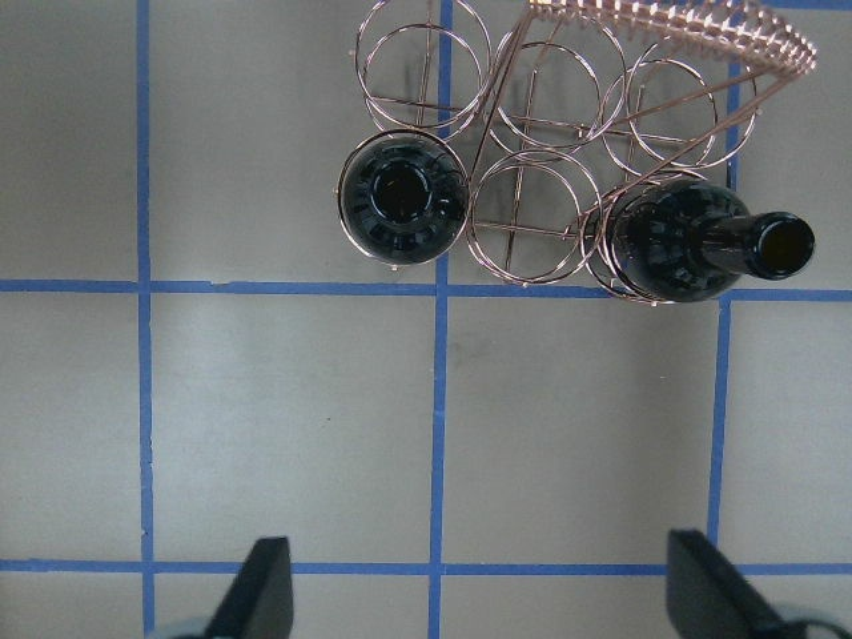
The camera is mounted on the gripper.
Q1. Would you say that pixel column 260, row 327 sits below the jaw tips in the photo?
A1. No.

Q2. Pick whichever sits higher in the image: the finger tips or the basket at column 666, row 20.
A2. The basket at column 666, row 20.

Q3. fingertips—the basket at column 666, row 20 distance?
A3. 162 millimeters.

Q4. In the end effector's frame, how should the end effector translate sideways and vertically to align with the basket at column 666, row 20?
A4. Right: 59 millimeters, up: 146 millimeters.

